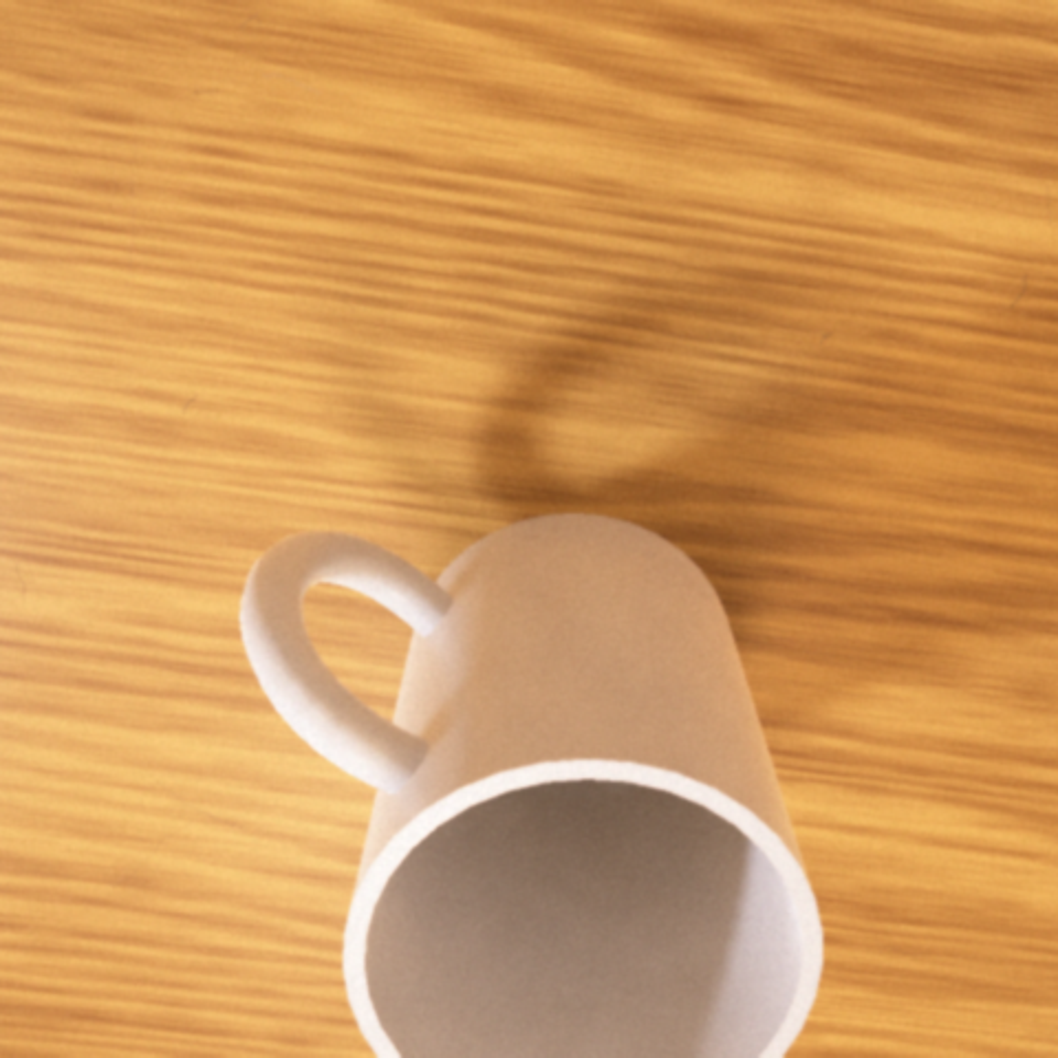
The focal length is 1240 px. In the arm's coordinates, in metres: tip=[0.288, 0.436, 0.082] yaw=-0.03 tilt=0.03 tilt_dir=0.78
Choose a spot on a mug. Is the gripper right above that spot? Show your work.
Mug: at (552, 865)
Spot straight below the gripper: (558, 318)
Offset right in the image ≈ -0.003 m
Offset up in the image ≈ -0.112 m
Image right, in the arm's axes = (cos(yaw), sin(yaw)) = (cos(-0.03), sin(-0.03)) = (1.000, -0.030)
Image up, in the arm's axes = (-sin(yaw), cos(yaw)) = (0.030, 1.000)
Move = offset right * image right + offset up * image up = -0.003 * (1.000, -0.030) + (-0.112) * (0.030, 1.000) = (-0.006, -0.112) m
Goal = tip + move = (0.288, 0.436) + (-0.006, -0.112) = (0.282, 0.324) m
Distance to move = sqrt((-0.006)^2 + (-0.112)^2) = 0.112 m
Lined up (within 0.02 m)? 0.112 >= 0.02, so no
